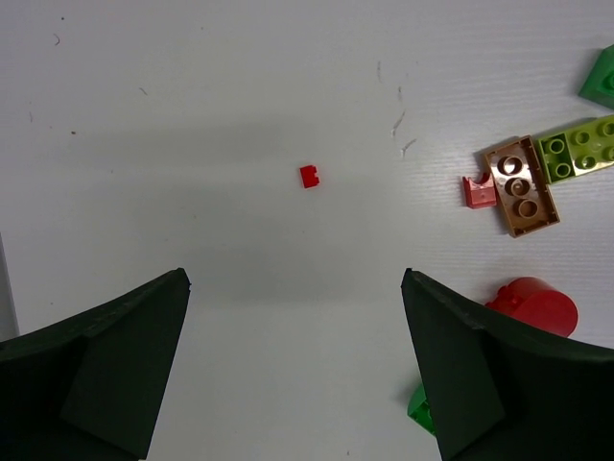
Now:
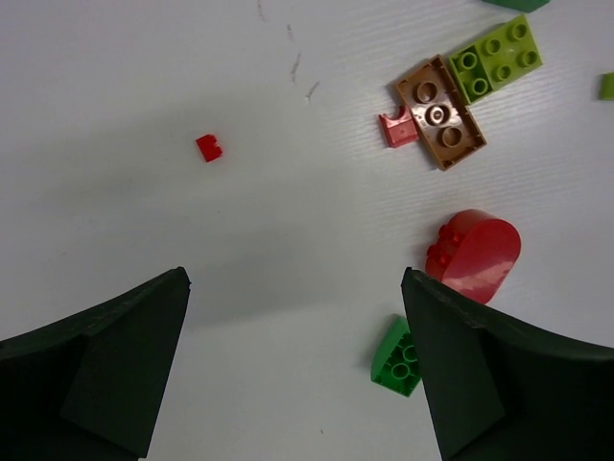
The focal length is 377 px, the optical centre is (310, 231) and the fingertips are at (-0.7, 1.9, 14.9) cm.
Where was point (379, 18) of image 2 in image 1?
[480, 95]
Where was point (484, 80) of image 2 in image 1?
[567, 165]
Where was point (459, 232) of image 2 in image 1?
[518, 296]
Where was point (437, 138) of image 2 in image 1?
[514, 207]
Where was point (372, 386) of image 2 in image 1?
[407, 421]
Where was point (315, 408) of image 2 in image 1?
[347, 429]
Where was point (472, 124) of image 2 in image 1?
[549, 201]
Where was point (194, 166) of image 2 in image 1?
[291, 189]
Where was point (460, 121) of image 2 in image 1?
[537, 196]
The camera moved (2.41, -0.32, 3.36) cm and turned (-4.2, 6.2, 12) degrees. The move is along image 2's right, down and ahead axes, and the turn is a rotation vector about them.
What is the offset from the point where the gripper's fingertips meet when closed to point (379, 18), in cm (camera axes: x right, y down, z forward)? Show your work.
Same point in image 1: (480, 95)
Lens distortion: small
Corrected for the turn = (480, 95) rotated by (4.2, -6.2, -12) degrees = (404, 40)
Shift in x = 404 - 379 = 25 px
Pixels from centre = 404 - 310 = 94 px
Depth = (focal length × move right - pixels from centre × move ahead) / shift = (377 × 2.41 - 94 × 3.36) / 25 = (908.57 - 315.84) / 25 = 592.73 / 25 = 23.7 cm
Right of the camera = (x - centre x) × depth / focal length = (379 - 310) × 23.7 / 377 = 4.3 cm
Down from the camera = (y - centre y) × depth / focal length = (18 - 231) × 23.7 / 377 = -13.4 cm
Offset = (right, down, depth) - fingertips = (4.3, -13.4, 23.7) - (-0.7, 1.9, 14.9) = (5.0, -15.3, 8.8) cm
If I closed now, would that point be between the fingertips? no
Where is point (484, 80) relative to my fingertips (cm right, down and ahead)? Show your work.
Same point in image 1: (567, 165)
Lens distortion: small
Corrected for the turn = (567, 165) rotated by (4.2, -6.2, -12) degrees = (495, 95)
Shift in y = 95 - 80 = 15 px
Pixels from centre = 95 - 231 = -136 px
Depth = (focal length × move down - pixels from centre × move ahead) / shift = (377 × (-0.32) - (-136) × 3.36) / 15 = (-120.64 - (-456.96)) / 15 = 336.32 / 15 = 22.4 cm
Right of the camera = (x - centre x) × depth / focal length = (484 - 310) × 22.4 / 377 = 10.3 cm
Down from the camera = (y - centre y) × depth / focal length = (80 - 231) × 22.4 / 377 = -9.0 cm
Offset = (right, down, depth) - fingertips = (10.3, -9.0, 22.4) - (-0.7, 1.9, 14.9) = (11.0, -10.9, 7.5) cm
If I closed now, would that point be between the fingertips? no
